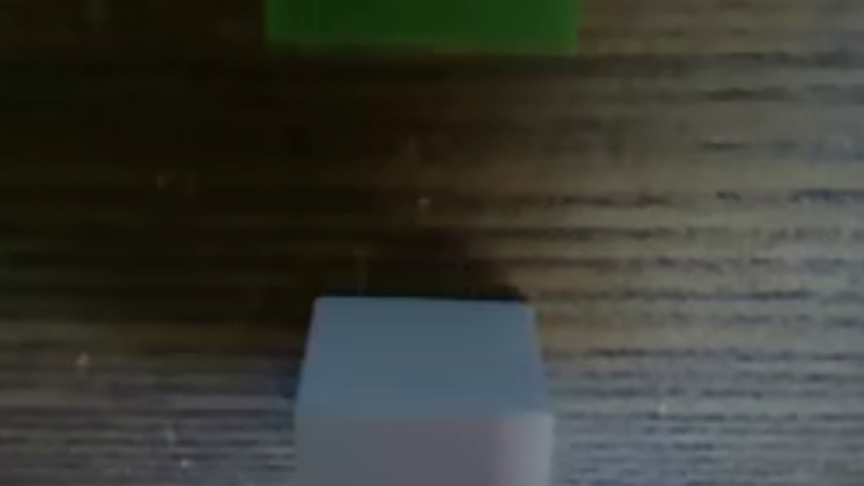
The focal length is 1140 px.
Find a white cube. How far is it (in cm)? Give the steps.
Location: (425, 400)
Opposite edges: (298, 409), (550, 413)
Apparent size = √((550 - 298)² + (413 - 409)²) = 252 px
Actual size ≈ 2.5 cm
Depth = focal length · actual size / apparent size = 1140 · 2.5 / 252 = 11.3 cm
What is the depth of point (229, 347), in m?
0.137
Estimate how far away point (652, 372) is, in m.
0.140
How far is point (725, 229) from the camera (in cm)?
13.2
